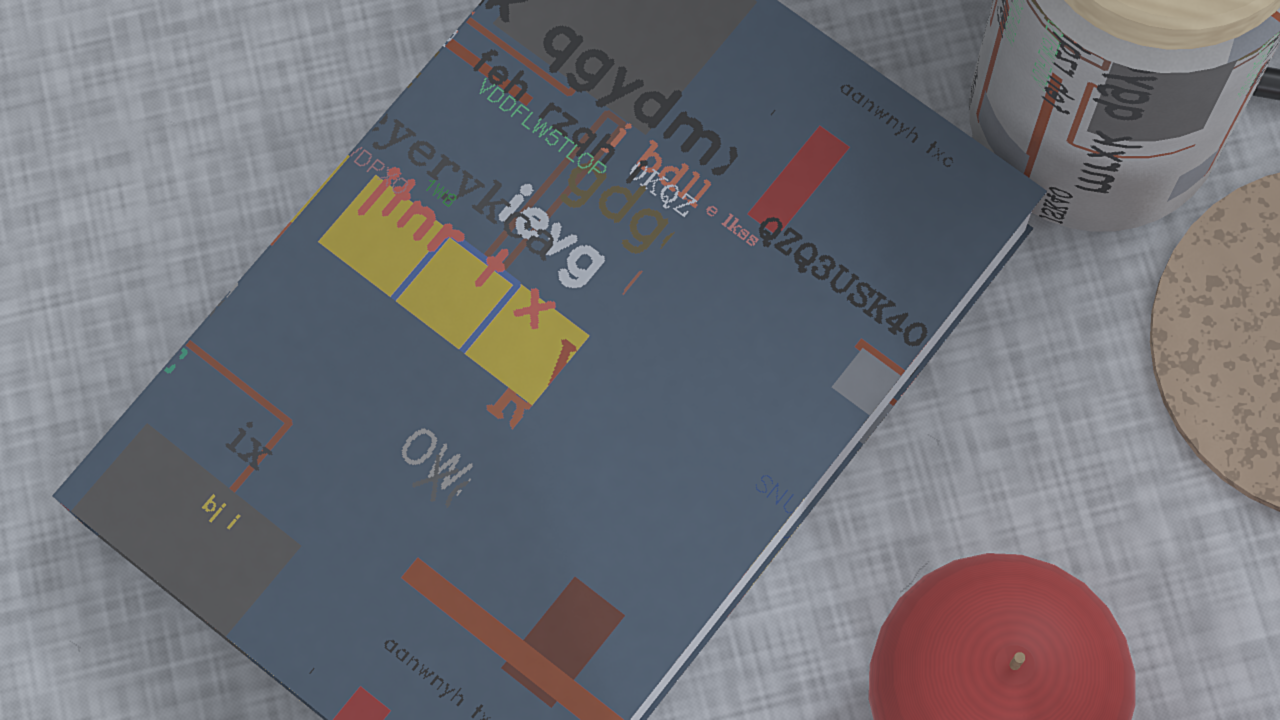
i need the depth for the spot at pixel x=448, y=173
It's 0.675 m away.
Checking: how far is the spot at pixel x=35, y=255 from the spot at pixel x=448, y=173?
That's roughly 0.121 m.
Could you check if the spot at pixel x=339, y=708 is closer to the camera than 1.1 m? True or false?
true
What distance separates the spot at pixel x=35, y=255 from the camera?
Depth: 0.703 m.
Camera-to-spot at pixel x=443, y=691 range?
It's about 0.636 m away.
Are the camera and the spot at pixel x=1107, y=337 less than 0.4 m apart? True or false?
false
